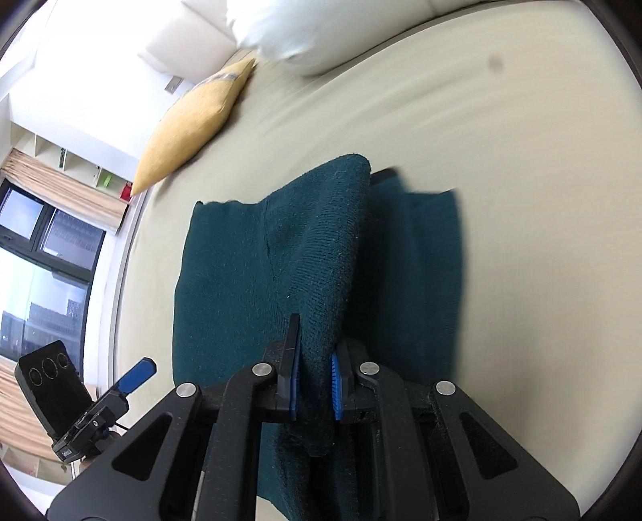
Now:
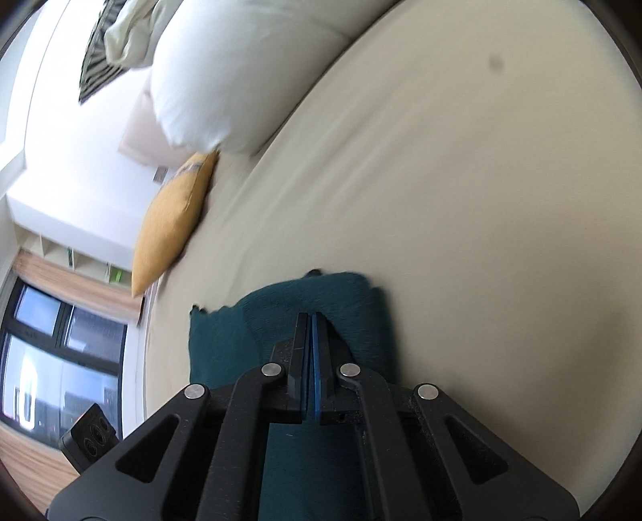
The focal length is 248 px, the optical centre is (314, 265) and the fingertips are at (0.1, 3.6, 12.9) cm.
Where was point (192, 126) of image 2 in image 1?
[276, 31]
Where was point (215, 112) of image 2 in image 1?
[306, 25]
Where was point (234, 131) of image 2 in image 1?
[316, 48]
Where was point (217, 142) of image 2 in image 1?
[295, 52]
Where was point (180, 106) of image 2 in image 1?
[271, 10]
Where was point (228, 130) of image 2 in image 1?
[311, 45]
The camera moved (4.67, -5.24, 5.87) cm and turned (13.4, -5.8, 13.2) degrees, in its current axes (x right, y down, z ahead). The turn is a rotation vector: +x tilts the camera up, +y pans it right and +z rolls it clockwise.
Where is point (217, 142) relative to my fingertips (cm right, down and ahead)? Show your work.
Same point in image 1: (295, 52)
Lens distortion: too large to triangulate
Depth ≈ 23.4 cm
Right of the camera ≈ -10.7 cm
Down from the camera ≈ -13.7 cm
From the fingertips = (right, down, depth) - fingertips = (-10.7, -13.7, 23.4) - (0.1, 3.6, 12.9) = (-10.8, -17.3, 10.5) cm
Between the fingers? no
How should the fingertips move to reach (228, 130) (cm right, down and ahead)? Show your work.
Same point in image 1: (311, 45)
Lens distortion: too large to triangulate
Depth ≈ 22.7 cm
Right of the camera ≈ -9.2 cm
Down from the camera ≈ -14.6 cm
From the fingertips = (right, down, depth) - fingertips = (-9.2, -14.6, 22.7) - (0.1, 3.6, 12.9) = (-9.3, -18.2, 9.8) cm
Between the fingers? no
